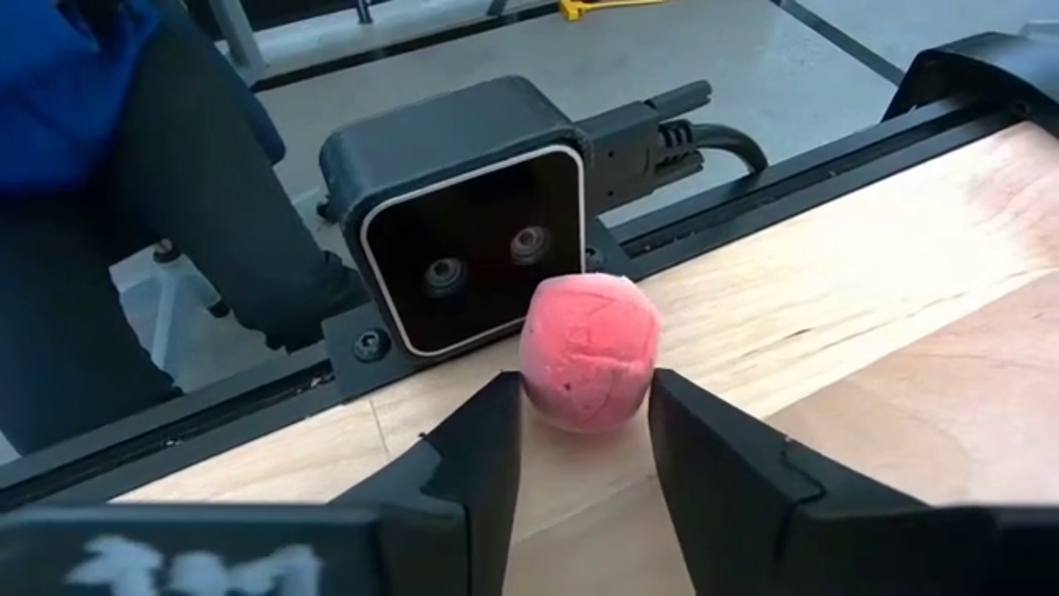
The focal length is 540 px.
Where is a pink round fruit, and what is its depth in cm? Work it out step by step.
Location: (589, 351)
Edges: (589, 273), (589, 432)
Size in pixels = 432 − 273 = 159 px
Physical size ≈ 3.0 cm
Depth = focal length × physical size ÷ size in pixels = 540 × 3.0 ÷ 159 = 10.2 cm
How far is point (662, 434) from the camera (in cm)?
9.5
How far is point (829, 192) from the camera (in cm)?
15.4
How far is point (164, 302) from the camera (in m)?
0.998
